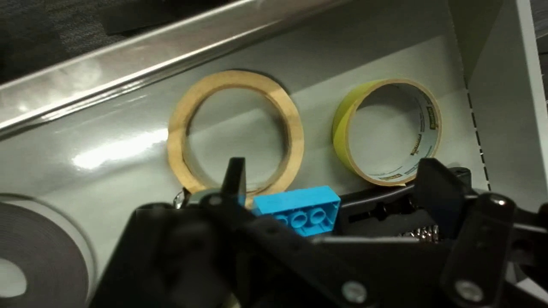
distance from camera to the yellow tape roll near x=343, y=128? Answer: 229 mm
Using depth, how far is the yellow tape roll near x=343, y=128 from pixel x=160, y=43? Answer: 133 mm
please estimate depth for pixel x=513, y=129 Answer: 235 mm
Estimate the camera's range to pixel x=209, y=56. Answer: 197 mm
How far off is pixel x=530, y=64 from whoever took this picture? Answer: 212 mm
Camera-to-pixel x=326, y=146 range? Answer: 253 mm
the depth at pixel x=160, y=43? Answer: 181 mm
